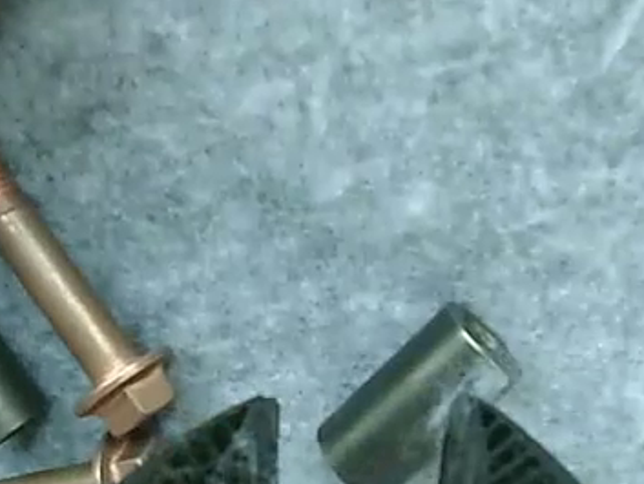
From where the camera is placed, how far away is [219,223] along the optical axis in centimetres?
15.3

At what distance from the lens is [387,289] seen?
5.84 inches

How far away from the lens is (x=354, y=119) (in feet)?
0.475

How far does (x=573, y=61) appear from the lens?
0.136m

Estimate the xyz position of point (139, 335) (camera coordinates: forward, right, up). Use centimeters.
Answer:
(16.0, -3.5, -1.8)

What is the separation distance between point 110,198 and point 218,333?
3.3 centimetres

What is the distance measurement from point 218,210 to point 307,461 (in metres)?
0.051

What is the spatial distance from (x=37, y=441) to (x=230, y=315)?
1.97 inches

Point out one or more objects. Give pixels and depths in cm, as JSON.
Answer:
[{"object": "dark sleeve", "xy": [415, 400], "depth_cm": 13.5}, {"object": "bolt", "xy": [37, 258], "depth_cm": 15.2}]

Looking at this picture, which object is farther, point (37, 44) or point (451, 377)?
point (37, 44)

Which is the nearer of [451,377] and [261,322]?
[451,377]

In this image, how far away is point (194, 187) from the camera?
153mm

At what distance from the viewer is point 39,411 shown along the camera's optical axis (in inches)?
6.18

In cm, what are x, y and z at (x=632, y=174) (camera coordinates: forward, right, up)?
(13.7, 5.2, 1.1)

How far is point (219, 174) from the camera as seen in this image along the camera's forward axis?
151 mm

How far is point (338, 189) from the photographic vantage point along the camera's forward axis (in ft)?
0.483

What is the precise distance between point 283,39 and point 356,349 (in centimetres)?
5.7
